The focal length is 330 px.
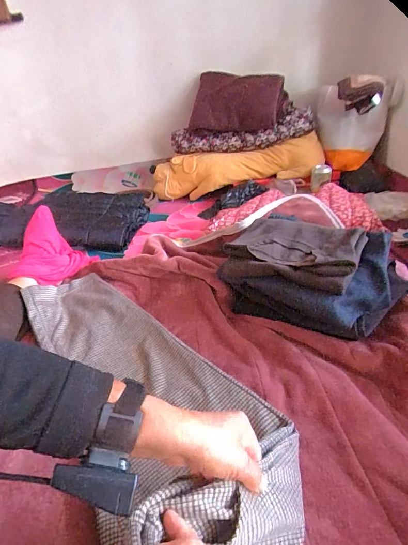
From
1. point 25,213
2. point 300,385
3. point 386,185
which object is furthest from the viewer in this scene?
point 386,185

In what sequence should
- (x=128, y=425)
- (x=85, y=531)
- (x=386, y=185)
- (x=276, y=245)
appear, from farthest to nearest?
(x=386, y=185), (x=276, y=245), (x=85, y=531), (x=128, y=425)

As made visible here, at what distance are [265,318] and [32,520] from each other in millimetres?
465

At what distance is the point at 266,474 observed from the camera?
355 mm

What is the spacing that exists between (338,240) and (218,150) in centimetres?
77.4

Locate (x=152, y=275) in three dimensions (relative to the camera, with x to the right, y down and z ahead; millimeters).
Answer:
(-122, 8, 789)

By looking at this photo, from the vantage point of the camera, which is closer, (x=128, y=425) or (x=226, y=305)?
(x=128, y=425)

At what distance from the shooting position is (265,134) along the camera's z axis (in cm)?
120.0

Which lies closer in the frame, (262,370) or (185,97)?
(262,370)

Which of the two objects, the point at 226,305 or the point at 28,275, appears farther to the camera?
the point at 28,275

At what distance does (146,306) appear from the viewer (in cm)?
74.3

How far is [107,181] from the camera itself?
5.053ft

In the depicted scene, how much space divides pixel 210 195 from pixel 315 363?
867 millimetres

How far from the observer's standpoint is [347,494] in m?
0.41

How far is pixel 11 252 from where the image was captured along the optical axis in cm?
108.5

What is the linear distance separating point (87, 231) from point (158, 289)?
42.7 centimetres

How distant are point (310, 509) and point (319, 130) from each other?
1271mm

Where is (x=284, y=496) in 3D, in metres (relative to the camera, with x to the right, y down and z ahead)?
(0.087, 0.244, 0.362)

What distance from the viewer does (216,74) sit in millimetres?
1271

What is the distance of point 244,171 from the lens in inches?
48.76

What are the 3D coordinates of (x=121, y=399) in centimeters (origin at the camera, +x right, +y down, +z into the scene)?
(-7.2, 11.1, 29.0)

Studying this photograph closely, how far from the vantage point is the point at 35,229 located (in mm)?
836

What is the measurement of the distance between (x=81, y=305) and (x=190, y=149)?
796mm
